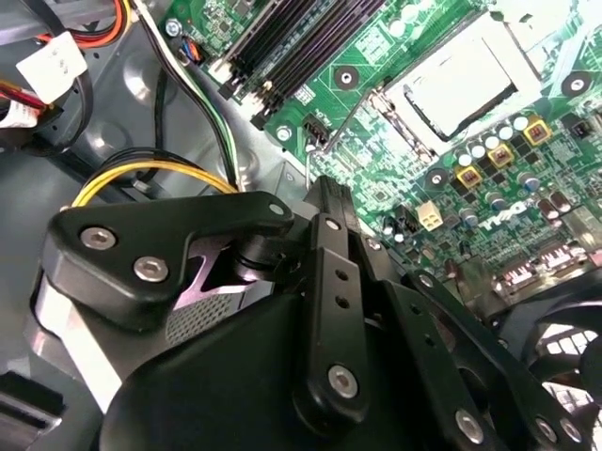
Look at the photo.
**Question:** Measure how far pixel (498, 197) and pixel (253, 229) are from each other. Answer in millimetres. No need to be exact.
**Answer:** roughly 157mm

**Question:** How far away from the viewer does pixel (63, 348) sit (millimetres)? No need to be exact.
**Answer:** 79mm from the camera.

**Question:** Give the 3D distance separating pixel (373, 271) and pixel (63, 348). Answer in millimetres. No need to be exact.
**Answer:** approx 82mm

**Question:** Distance of pixel (253, 229) from the lens (millimetres)? No need to be exact.
**Answer:** It's 107mm away.

**Question:** What's the z-distance of pixel (498, 197) from the camera (millimetres)? No need to be exact.
**Answer:** The depth is 204mm.

**Question:** From the camera's point of view, is pixel (555, 202) or pixel (106, 248) farther away?
**Answer:** Looks like pixel (555, 202).

**Question:** Checking: how far is pixel (23, 184) from pixel (555, 202) (millimetres)? No need to be exact.
**Answer:** 297mm or so.

**Question:** How far does pixel (373, 271) lie from the point of view of this shot (millimetres)? No need to be exact.
**Answer:** Around 114mm.

